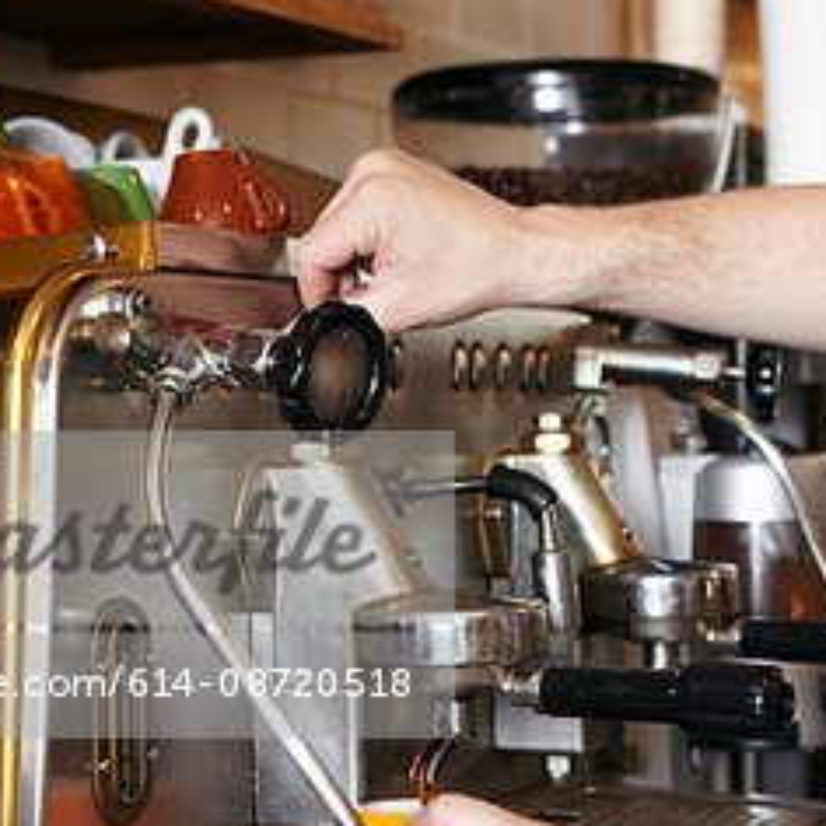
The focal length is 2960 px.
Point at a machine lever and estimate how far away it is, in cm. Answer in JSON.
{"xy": [677, 698], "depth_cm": 137.3}
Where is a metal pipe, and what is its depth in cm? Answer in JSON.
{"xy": [232, 645], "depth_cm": 131.6}
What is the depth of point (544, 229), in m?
1.599
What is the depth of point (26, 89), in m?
1.840
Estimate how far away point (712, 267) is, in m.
1.678
